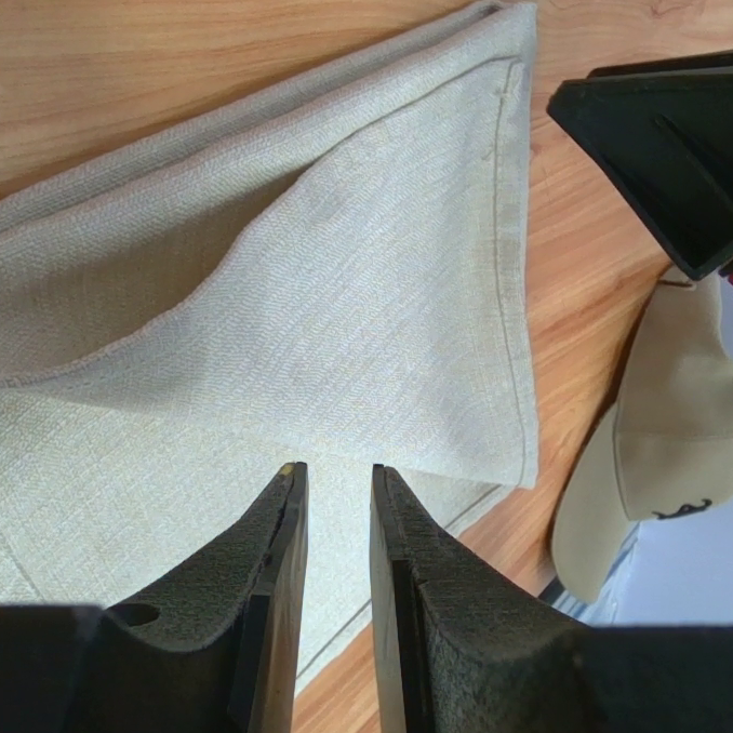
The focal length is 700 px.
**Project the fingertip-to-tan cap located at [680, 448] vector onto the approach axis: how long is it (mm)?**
208 millimeters.

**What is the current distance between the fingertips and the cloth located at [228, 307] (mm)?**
78 millimeters.

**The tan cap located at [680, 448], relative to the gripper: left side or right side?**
Right.

